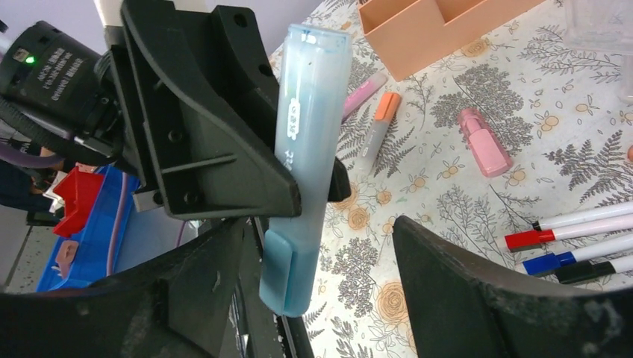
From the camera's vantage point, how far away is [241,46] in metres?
0.16

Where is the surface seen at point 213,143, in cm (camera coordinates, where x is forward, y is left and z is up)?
(13.5, 4.4, 1.6)

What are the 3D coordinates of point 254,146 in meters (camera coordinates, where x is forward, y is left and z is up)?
(0.116, 0.023, 0.013)

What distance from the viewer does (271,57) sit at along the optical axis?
2.390 feet

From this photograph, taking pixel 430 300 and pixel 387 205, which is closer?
pixel 430 300

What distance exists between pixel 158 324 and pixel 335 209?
344 mm

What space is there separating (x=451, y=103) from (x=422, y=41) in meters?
0.09

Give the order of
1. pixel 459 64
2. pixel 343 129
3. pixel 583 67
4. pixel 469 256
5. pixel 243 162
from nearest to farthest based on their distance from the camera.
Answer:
pixel 469 256
pixel 243 162
pixel 583 67
pixel 459 64
pixel 343 129

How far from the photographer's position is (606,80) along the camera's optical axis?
0.28 m

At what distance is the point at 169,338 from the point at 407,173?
32.4 centimetres

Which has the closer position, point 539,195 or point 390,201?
point 539,195

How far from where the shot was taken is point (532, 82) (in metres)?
0.32

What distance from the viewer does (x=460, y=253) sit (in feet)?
0.32

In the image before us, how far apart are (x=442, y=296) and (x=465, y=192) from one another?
0.25 m

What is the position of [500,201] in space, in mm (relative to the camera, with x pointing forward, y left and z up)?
(292, -165, -17)

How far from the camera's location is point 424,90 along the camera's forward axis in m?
0.41

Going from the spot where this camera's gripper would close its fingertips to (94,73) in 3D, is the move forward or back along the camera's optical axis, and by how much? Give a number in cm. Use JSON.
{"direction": "forward", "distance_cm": 4.5}

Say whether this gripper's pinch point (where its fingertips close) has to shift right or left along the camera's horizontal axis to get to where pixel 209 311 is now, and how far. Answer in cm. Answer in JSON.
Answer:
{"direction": "left", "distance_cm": 3.5}

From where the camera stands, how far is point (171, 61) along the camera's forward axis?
130 millimetres

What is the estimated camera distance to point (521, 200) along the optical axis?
0.28 meters

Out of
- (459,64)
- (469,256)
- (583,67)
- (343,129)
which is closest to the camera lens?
(469,256)

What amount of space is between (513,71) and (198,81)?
34.1 cm

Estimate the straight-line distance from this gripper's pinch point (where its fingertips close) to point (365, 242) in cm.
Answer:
22.4

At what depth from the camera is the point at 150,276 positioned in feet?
0.26

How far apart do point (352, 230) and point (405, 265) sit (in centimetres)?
25.2

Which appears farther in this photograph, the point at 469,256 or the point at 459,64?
the point at 459,64

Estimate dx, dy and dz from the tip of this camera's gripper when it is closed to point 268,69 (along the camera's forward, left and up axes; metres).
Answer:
(0.010, 0.025, 0.074)
